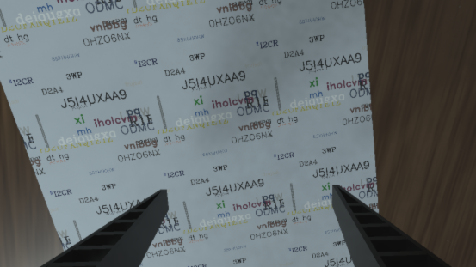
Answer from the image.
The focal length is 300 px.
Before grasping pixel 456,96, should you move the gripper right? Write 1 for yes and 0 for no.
1
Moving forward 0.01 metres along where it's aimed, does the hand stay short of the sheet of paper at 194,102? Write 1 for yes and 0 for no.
1
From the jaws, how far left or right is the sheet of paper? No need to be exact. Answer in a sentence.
That's 0.03 metres to the left.
